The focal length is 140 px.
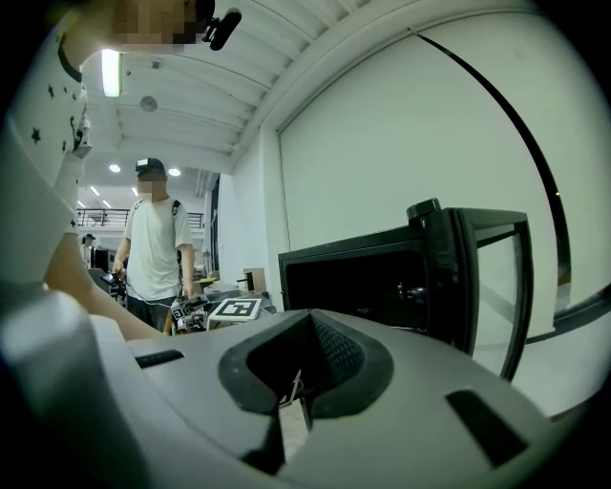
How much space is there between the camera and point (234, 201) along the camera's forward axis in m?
2.062

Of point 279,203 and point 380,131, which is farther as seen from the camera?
point 279,203

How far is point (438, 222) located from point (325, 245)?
0.196 m

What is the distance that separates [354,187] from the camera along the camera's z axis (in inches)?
34.15

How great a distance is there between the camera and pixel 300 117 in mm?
1289

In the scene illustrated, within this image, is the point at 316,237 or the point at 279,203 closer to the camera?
the point at 316,237

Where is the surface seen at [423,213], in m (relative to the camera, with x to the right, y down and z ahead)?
(0.125, -0.030, 0.129)

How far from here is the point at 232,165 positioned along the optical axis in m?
2.281

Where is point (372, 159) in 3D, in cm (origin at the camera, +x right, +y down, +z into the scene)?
(39.9, -50.1, 76.3)

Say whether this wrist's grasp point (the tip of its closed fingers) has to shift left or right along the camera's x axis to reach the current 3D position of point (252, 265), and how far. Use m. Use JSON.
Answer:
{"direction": "left", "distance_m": 0.577}

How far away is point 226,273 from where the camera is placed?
2320 millimetres

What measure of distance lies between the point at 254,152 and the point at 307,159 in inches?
35.90

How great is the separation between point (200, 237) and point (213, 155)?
3.747m

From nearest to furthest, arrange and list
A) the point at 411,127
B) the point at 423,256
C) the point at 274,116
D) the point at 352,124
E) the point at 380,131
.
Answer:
the point at 423,256
the point at 411,127
the point at 380,131
the point at 352,124
the point at 274,116

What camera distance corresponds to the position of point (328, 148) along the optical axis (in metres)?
1.017

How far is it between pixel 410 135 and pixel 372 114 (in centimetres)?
33.2

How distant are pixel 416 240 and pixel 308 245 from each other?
40.56 inches

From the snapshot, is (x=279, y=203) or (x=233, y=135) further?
(x=233, y=135)

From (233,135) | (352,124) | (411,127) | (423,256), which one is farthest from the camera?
(233,135)

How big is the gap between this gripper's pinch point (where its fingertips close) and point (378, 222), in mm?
789

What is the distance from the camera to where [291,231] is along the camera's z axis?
1361 mm

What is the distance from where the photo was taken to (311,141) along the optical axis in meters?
1.160

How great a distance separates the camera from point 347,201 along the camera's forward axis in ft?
2.976

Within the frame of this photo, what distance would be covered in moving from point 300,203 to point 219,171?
77.08 inches

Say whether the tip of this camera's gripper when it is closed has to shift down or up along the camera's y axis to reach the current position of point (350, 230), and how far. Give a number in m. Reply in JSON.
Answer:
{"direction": "up", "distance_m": 0.121}

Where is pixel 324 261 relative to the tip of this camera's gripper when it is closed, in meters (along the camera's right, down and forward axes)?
(0.041, -0.014, 0.177)

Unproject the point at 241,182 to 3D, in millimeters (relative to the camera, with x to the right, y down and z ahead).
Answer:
(-957, -849, 1904)
